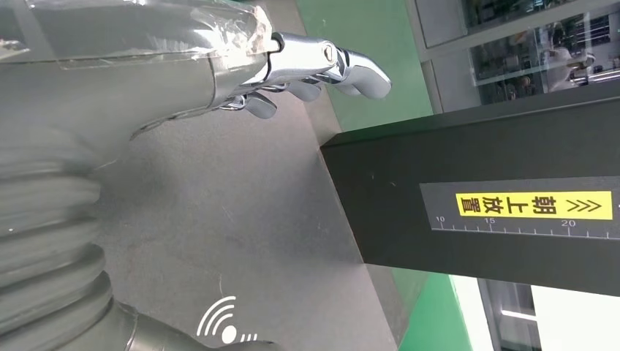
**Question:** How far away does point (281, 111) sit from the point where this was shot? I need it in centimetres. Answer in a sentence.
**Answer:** The depth of point (281, 111) is 27.1 cm.

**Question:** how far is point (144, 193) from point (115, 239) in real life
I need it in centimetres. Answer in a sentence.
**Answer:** The actual distance between point (115, 239) and point (144, 193) is close to 2.8 cm.

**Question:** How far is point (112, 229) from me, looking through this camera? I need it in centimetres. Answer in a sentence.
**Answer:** Along the camera's viewing axis, point (112, 229) is 16.4 cm out.

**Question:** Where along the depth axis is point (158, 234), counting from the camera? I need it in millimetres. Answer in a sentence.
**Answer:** The z-distance from the camera to point (158, 234) is 183 mm.

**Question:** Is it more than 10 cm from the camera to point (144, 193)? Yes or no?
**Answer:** Yes.

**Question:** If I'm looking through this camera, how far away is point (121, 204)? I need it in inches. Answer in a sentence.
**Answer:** Point (121, 204) appears at a camera distance of 6.6 in.

